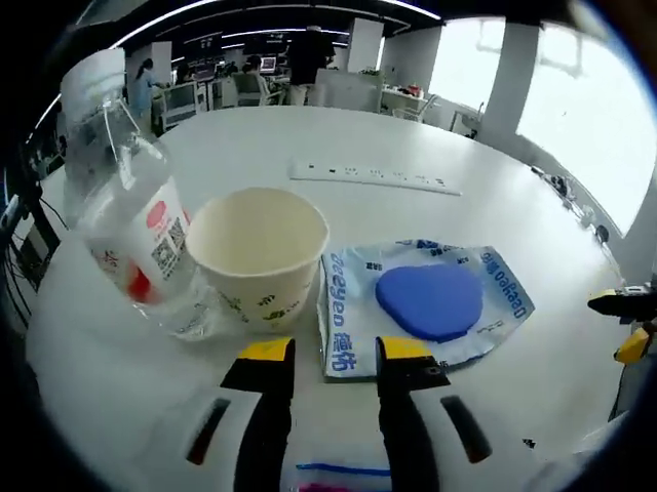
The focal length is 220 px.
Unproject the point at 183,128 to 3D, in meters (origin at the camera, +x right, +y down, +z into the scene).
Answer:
(-0.487, -0.371, 0.493)

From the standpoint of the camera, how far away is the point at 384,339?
0.340 feet

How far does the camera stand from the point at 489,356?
139 mm

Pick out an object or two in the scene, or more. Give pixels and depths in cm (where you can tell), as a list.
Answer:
- clear water bottle (134, 235)
- white round table (235, 134): 42.5 cm
- white power strip (375, 177): 32.2 cm
- paper cup (261, 256)

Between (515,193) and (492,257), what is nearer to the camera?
(492,257)

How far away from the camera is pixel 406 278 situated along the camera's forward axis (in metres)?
0.179

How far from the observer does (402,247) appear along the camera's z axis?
208 mm

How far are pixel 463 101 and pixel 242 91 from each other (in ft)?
10.343

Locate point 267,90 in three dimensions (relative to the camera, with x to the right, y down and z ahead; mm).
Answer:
(-777, -1762, 1941)

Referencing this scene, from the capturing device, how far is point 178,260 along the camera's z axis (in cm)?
8.4

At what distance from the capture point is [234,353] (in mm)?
128

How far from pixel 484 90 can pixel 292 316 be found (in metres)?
3.545

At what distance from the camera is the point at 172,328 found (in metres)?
0.107

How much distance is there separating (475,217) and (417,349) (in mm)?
283

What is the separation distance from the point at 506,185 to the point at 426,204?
1.319 feet

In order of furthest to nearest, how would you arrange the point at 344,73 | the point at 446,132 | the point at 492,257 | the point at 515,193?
the point at 344,73 → the point at 446,132 → the point at 515,193 → the point at 492,257

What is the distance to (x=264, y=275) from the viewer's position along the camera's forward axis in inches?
3.30

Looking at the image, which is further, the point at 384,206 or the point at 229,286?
the point at 384,206
